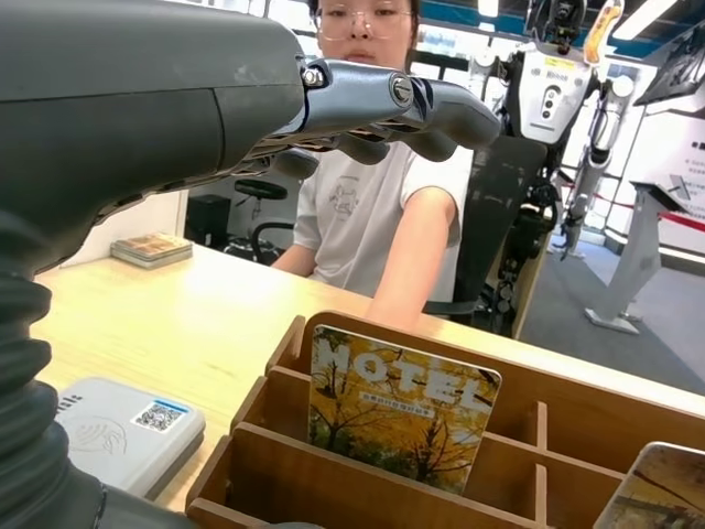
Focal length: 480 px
Query: So how far away from us is the room key card printed HOTEL in this picture? In centimetres, please. A rough figure will do. Just the number. Don't guess: give "none" if it isn't shown.
Result: 14
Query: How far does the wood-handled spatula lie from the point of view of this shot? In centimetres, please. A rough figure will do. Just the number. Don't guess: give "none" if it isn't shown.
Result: none
